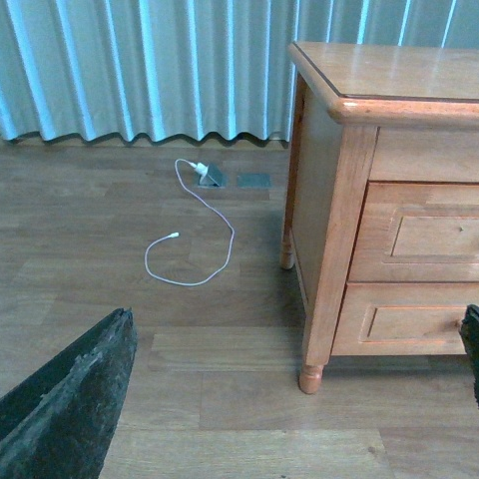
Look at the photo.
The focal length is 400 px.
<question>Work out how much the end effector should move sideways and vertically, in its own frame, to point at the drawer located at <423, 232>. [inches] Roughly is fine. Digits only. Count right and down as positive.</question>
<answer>(8, 6)</answer>
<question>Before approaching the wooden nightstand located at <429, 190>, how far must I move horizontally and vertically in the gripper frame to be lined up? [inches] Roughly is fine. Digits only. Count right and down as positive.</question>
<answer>(8, 4)</answer>
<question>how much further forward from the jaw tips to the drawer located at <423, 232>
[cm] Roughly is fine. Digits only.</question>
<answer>36</answer>
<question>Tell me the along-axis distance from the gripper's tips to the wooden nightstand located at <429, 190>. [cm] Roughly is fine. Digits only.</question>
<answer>36</answer>
